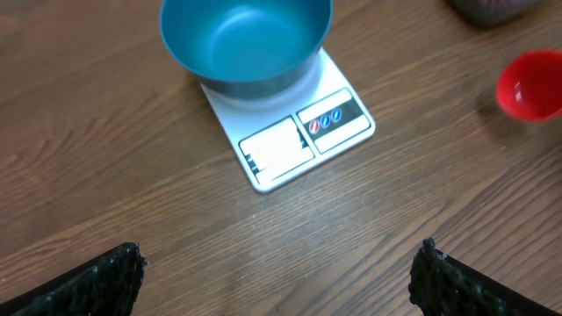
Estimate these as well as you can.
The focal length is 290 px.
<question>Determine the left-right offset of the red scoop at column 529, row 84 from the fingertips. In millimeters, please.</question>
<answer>249 millimeters to the right</answer>
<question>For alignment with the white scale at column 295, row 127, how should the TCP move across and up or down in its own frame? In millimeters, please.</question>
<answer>15 millimeters to the right, then 37 millimeters down</answer>
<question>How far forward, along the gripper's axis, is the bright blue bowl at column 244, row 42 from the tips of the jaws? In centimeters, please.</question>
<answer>29.0 centimeters</answer>
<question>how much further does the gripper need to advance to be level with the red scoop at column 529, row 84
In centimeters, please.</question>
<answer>21.8 centimeters</answer>
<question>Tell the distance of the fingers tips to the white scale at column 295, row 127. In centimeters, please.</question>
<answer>23.3 centimeters</answer>
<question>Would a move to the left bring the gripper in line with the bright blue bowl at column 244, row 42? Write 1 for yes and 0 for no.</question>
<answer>1</answer>
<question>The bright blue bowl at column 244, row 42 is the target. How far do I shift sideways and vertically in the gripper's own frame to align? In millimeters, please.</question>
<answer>44 millimeters to the left, then 47 millimeters up</answer>
